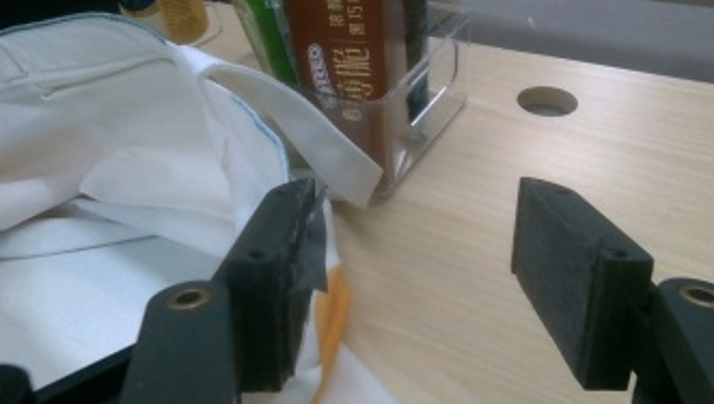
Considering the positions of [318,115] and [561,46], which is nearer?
[318,115]

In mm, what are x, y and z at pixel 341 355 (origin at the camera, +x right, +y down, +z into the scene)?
(-7, 76, 235)

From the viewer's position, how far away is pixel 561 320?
0.08 meters

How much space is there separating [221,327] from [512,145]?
0.33 m

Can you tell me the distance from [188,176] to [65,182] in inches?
3.16

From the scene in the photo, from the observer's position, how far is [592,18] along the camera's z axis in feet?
6.39

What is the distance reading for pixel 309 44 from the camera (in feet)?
0.86

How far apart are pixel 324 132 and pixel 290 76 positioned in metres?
0.10

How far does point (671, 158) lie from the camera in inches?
12.69

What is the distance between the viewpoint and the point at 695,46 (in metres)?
1.69

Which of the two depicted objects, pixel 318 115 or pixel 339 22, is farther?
pixel 339 22

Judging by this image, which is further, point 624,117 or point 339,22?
point 624,117

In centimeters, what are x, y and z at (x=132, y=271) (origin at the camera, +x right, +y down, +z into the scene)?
(-13.6, 4.2, 29.1)

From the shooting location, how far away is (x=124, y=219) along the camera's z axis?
31.8 centimetres

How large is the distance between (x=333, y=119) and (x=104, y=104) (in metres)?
0.14

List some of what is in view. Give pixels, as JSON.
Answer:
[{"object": "clear plastic tray", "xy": [426, 98]}]

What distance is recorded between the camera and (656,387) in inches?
2.63

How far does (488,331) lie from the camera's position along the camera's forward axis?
0.24m
